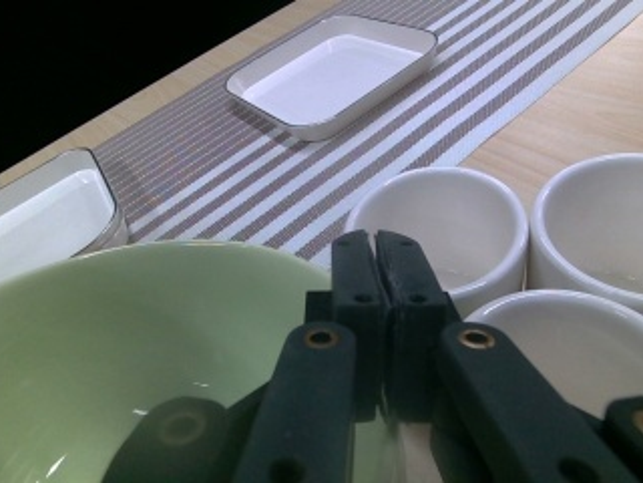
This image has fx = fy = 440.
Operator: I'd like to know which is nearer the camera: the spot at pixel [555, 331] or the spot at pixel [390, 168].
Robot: spot at pixel [555, 331]
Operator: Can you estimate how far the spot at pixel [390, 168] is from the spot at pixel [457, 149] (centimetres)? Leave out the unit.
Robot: 4.4
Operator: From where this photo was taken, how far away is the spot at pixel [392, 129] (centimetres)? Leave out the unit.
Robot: 31.1
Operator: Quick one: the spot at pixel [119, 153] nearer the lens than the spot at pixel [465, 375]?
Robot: no
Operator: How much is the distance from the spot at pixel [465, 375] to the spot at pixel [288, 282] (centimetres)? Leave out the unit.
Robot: 8.3
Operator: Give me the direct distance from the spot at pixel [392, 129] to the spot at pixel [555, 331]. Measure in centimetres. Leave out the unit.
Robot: 21.4
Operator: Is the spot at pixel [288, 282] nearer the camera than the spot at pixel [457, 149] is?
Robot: yes
